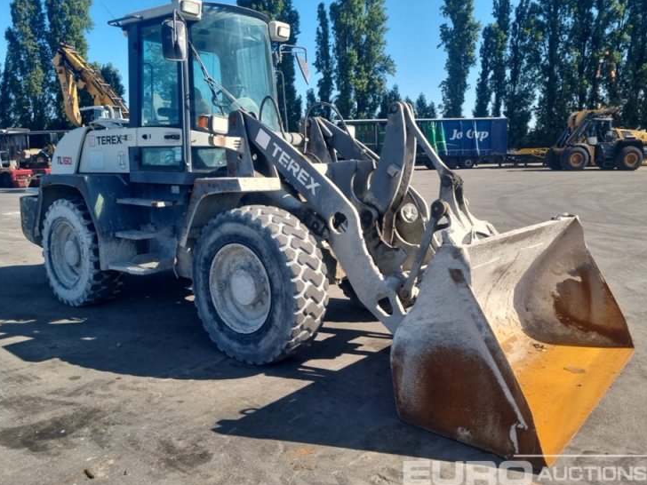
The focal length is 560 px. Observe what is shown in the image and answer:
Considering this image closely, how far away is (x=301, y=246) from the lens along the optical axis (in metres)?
4.22

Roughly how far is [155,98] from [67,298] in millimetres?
2509

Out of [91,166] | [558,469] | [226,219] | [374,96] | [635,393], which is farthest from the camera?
[374,96]

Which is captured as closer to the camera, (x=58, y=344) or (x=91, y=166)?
(x=58, y=344)

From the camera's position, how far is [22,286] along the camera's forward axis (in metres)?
7.54

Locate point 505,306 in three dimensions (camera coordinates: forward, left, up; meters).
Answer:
(4.49, -1.47, -0.52)

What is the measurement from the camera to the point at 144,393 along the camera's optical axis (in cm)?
414

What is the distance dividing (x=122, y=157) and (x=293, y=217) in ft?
8.77

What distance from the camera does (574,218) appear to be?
4613 millimetres

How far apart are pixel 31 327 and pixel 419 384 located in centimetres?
428

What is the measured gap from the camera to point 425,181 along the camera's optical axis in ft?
75.9

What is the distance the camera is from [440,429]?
336 centimetres

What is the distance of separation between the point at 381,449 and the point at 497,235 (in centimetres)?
168

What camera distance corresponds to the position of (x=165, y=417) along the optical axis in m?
3.73

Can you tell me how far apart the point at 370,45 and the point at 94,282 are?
3839cm

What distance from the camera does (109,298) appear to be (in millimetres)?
6406

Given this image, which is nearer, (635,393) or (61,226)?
(635,393)

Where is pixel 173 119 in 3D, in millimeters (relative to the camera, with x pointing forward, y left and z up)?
(5539, 1477, 1216)

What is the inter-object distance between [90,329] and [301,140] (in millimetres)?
2874

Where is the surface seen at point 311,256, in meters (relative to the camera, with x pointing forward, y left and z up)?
(4.22, 0.09, -0.10)

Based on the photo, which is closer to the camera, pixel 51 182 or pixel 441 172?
pixel 441 172

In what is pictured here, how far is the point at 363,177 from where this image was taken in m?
5.14

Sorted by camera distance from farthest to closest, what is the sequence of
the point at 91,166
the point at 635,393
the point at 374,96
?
the point at 374,96
the point at 91,166
the point at 635,393
